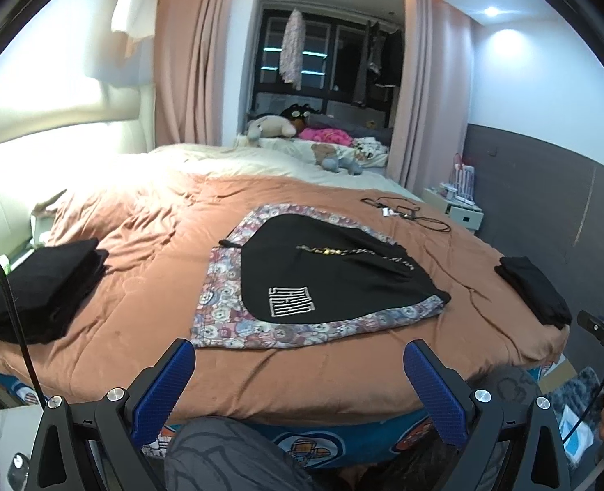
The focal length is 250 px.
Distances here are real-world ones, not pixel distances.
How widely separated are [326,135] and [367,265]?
63.25 inches

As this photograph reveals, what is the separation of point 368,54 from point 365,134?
785 mm

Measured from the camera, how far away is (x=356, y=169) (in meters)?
1.623

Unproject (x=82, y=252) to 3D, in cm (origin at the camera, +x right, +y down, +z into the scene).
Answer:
(-44.9, 0.1, 37.7)

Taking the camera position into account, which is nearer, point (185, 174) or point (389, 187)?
point (185, 174)

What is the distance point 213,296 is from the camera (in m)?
0.435

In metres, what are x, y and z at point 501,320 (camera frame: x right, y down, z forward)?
(0.477, 0.164, 0.447)

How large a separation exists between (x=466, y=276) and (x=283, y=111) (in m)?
2.221

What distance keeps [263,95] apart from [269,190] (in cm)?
181.9

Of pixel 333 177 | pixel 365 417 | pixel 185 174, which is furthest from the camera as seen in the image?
pixel 333 177

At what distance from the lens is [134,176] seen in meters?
0.794

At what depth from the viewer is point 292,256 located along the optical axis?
1.880ft

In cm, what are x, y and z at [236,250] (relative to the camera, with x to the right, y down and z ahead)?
(-14.7, 1.0, 56.1)

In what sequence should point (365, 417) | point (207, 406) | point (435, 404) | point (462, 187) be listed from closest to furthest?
point (435, 404)
point (207, 406)
point (365, 417)
point (462, 187)

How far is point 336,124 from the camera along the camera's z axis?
1.895 m

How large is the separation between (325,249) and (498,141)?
1851mm

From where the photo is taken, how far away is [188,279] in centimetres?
47.6

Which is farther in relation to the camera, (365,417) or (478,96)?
(478,96)

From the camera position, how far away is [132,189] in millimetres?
728

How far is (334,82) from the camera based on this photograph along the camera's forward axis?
2270 millimetres

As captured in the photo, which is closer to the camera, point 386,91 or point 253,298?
point 253,298

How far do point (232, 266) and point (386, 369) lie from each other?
360 mm

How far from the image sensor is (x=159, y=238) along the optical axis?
1.994 ft
